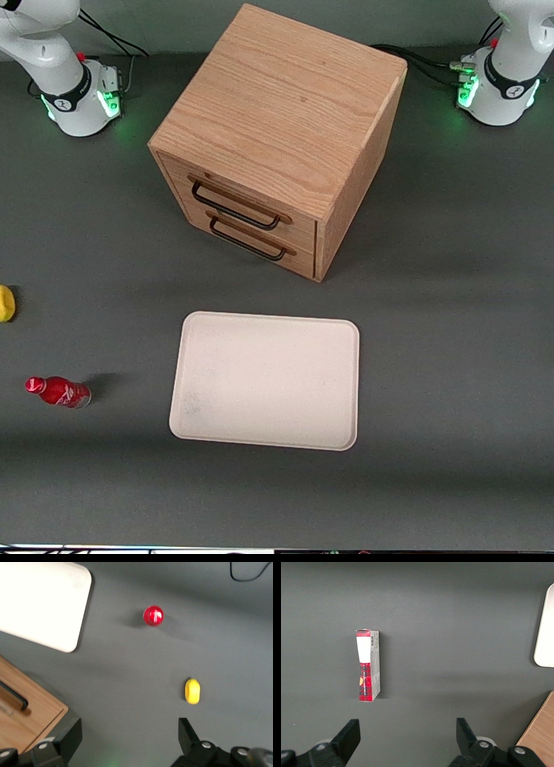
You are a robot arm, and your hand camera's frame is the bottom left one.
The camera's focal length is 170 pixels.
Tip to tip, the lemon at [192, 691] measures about 3.4 inches.
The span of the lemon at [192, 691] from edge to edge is 1.9 inches.
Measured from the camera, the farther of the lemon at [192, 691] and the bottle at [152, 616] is the lemon.
